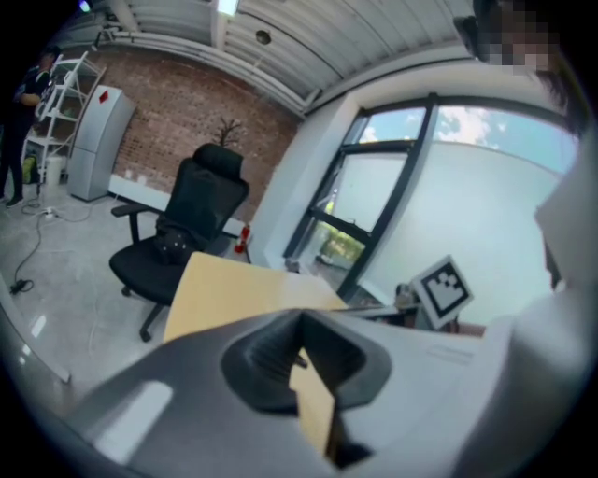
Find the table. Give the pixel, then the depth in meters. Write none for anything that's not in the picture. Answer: (225, 288), 0.362 m
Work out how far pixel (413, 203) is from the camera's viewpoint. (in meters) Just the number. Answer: 0.824
